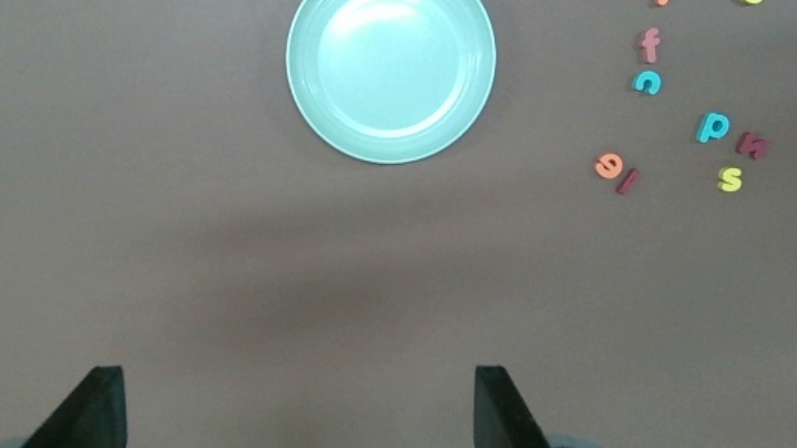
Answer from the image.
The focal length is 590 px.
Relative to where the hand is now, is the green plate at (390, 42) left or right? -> right
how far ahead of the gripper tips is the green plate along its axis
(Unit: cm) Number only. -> 41.9
